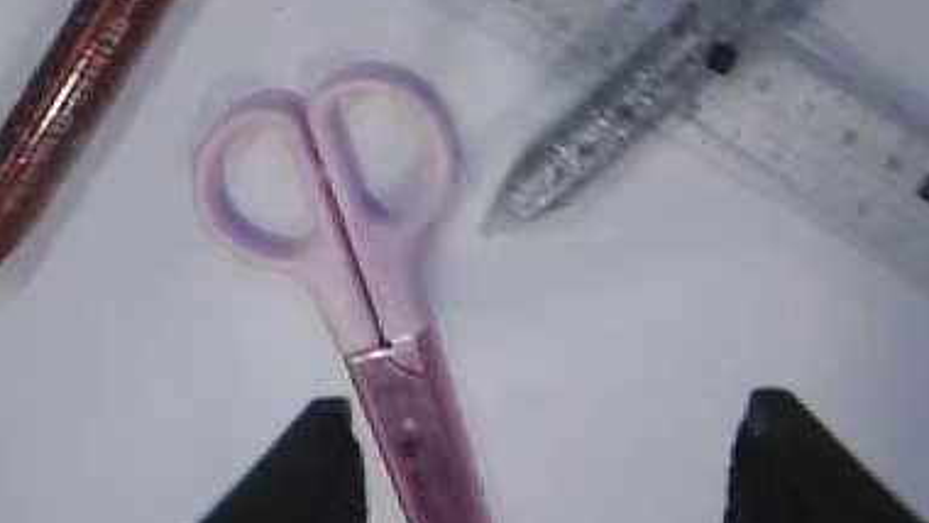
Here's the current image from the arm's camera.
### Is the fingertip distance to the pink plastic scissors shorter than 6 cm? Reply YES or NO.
NO

